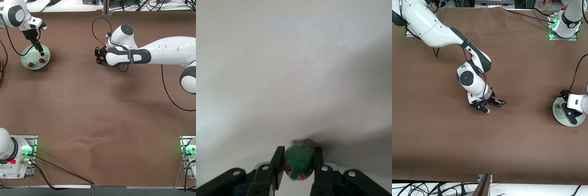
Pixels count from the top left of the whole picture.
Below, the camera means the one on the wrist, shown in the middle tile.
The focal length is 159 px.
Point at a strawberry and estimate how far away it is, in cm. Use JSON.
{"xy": [299, 161], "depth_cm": 13.2}
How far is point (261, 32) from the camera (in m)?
0.150
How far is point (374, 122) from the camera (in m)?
0.128
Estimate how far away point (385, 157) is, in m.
0.131
